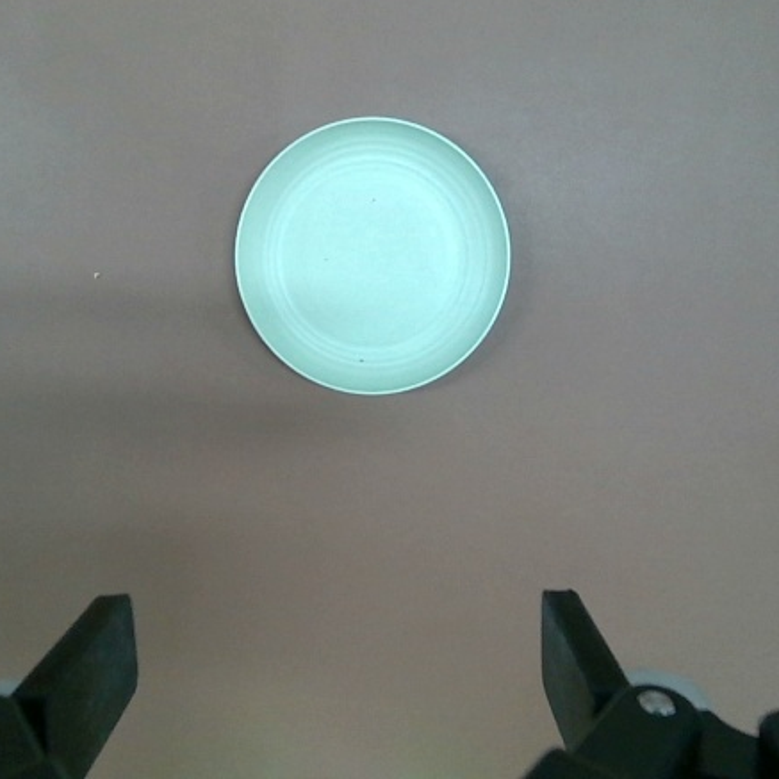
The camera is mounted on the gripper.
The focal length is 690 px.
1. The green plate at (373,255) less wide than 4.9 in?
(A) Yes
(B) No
(B) No
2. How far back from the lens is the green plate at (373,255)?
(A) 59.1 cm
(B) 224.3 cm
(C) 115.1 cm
(A) 59.1 cm
